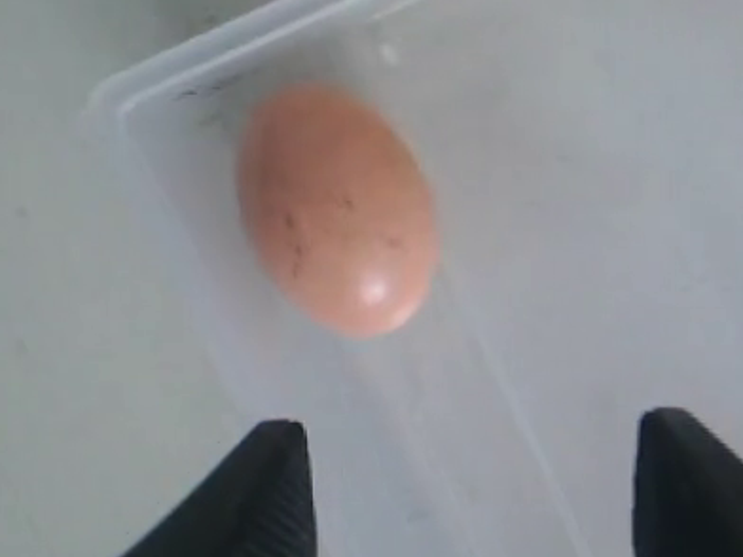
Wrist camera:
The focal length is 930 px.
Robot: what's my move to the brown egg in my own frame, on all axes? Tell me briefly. Estimate: 1 inch to the left, 1 inch up and 3 inches forward.
